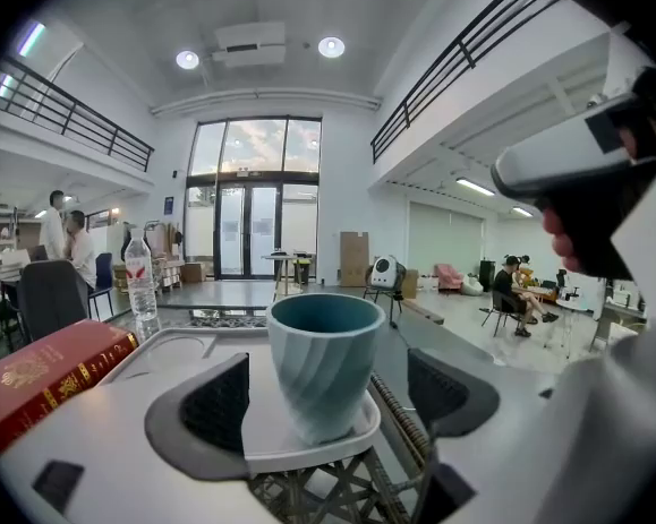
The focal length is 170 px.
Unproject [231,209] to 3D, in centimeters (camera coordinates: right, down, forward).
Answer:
(-224.7, -124.5, 364.0)

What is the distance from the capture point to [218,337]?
25.8 centimetres

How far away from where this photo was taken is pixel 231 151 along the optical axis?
3.49 m

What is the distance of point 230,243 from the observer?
369.7 centimetres

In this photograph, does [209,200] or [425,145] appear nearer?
[425,145]

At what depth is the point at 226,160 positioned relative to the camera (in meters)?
3.48

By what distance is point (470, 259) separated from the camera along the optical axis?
15.026 ft

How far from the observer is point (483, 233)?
15.020 feet

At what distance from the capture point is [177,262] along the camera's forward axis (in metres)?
2.83

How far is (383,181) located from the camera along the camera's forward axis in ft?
11.27

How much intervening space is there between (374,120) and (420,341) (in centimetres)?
491.3

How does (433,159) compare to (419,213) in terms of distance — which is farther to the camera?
(419,213)

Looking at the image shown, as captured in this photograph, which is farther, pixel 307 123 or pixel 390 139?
pixel 307 123

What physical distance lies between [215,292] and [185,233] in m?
2.03

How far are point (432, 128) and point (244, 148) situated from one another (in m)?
3.97

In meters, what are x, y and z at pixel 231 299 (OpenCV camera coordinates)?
(-1.523, 0.580, 2.453)

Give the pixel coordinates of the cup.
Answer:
(326,363)

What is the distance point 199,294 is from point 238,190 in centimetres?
250.9
